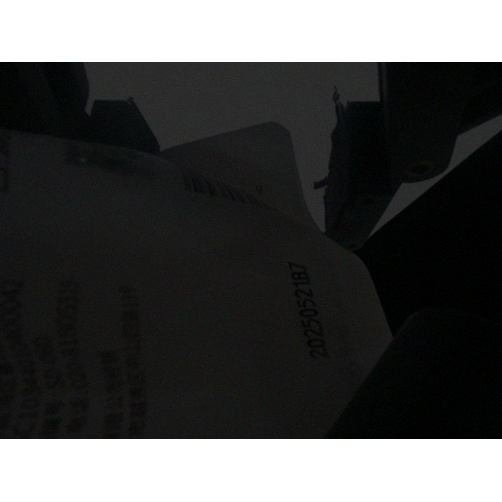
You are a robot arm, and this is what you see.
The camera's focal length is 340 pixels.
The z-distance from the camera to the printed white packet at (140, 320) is 0.06 metres.
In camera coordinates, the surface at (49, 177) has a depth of 0.06 metres.
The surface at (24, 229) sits 0.05 metres from the camera.
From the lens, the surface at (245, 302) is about 0.07 metres away.
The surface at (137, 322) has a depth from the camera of 0.06 metres.
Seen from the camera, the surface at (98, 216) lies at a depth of 0.06 metres.
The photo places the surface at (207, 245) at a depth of 0.07 metres.
